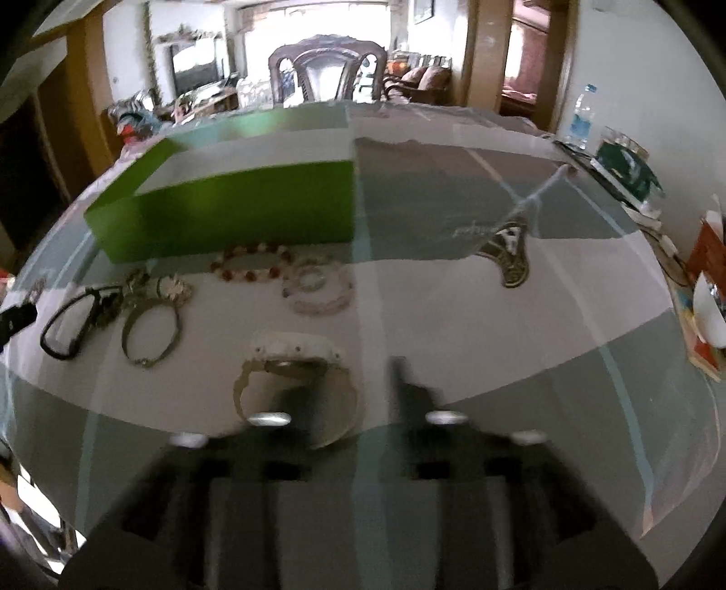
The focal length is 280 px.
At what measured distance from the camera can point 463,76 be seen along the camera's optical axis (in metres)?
1.55

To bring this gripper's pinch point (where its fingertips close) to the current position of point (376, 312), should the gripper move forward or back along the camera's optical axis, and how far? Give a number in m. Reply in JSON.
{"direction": "forward", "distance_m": 0.060}

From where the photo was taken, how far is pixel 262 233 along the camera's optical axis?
0.720ft

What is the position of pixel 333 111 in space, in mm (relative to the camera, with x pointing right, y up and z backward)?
(-35, 245, -314)

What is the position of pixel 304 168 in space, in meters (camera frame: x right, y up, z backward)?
(-0.038, 0.088, -0.178)

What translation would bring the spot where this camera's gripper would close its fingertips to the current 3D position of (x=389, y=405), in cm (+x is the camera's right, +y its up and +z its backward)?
(1.6, -2.5, -1.9)

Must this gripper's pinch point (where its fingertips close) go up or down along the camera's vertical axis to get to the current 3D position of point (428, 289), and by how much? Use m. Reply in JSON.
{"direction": "up", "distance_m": 0.041}

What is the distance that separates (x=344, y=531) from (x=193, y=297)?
0.637ft

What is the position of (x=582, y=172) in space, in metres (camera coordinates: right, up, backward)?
(0.448, 0.246, -0.385)

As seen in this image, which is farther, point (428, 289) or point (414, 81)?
point (414, 81)

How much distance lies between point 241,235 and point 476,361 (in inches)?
8.08

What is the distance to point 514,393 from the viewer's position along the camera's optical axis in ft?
0.49

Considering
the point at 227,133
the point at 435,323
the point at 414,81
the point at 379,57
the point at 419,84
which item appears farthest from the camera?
the point at 414,81

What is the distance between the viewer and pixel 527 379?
154mm

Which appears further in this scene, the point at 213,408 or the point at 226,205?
the point at 226,205

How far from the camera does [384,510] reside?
109 millimetres

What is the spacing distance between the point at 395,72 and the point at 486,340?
4.66 m

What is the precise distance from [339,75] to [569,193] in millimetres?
902

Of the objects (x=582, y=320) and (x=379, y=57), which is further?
(x=379, y=57)

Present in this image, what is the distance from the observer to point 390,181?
1.019 ft

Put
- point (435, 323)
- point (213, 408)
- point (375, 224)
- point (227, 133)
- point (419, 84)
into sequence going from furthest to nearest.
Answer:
point (419, 84) > point (227, 133) > point (375, 224) > point (435, 323) > point (213, 408)

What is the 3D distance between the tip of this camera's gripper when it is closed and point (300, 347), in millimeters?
32

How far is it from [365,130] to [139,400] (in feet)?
1.55

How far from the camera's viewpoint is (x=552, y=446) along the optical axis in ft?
0.40

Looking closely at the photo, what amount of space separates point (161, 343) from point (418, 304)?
19.2 centimetres

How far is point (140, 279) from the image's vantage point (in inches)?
7.62

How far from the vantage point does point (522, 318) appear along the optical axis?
186 mm
